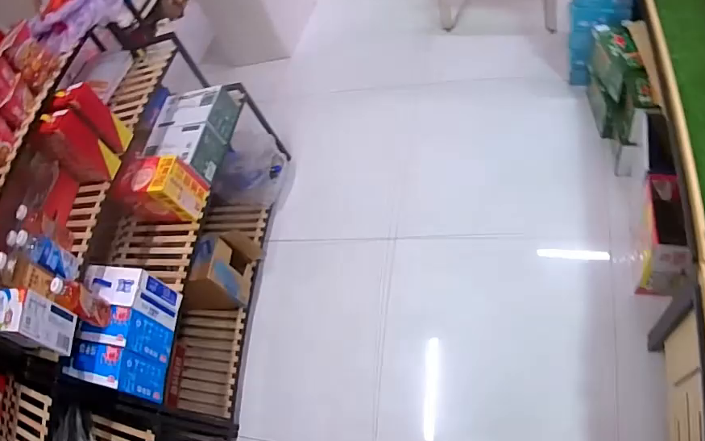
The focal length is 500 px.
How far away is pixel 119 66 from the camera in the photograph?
5.770 ft

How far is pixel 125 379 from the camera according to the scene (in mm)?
1220

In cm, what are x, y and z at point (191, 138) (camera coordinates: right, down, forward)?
(-59.2, -28.8, 169.8)

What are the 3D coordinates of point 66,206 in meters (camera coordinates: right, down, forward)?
(-0.938, -0.059, 1.398)

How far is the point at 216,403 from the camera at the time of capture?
173.4cm

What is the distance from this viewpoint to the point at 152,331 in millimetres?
1363

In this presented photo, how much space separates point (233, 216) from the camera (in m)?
2.227

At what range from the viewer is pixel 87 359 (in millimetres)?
1255

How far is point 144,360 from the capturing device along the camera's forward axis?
1.296 metres

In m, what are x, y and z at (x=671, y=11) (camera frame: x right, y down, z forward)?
(0.905, -0.668, 1.177)

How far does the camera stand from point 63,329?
1120mm

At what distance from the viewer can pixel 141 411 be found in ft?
4.352
